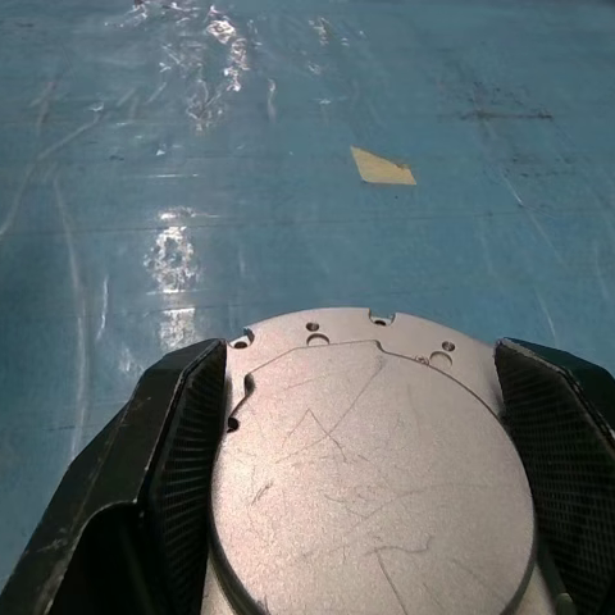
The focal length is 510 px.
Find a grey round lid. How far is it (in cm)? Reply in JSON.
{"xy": [369, 483], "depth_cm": 8.0}
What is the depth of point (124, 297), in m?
0.17
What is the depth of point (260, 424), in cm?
8.8
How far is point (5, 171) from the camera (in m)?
0.20
